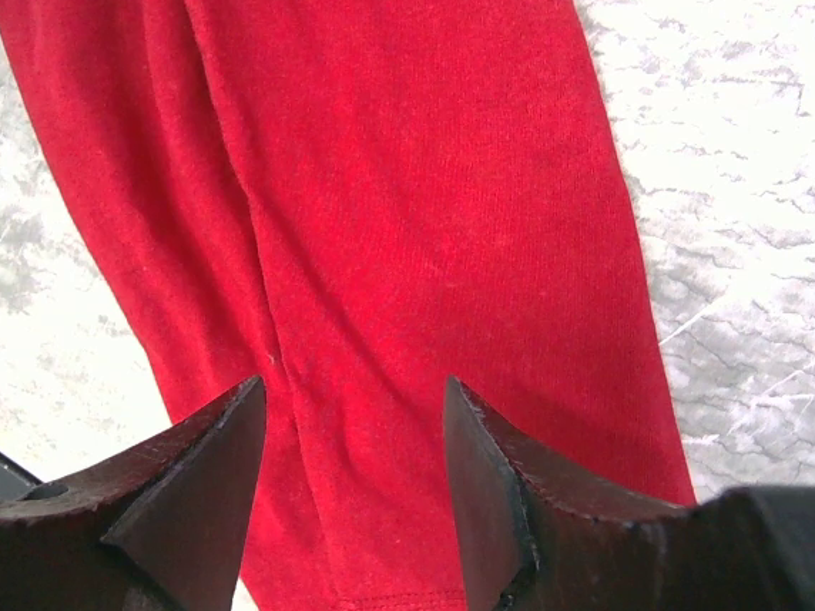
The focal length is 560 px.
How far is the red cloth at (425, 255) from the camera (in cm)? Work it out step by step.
Physical size ≈ 19.4 cm
Edge pixels: (144, 346), (625, 191)
Size in the image = √((625 − 144)² + (346 − 191)²) = 505 px
Distance = focal length × physical size ÷ size in the image = 560 × 19.4 ÷ 505 = 21.5 cm
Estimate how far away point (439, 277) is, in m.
0.203
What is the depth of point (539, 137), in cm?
18.7
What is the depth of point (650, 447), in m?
0.197
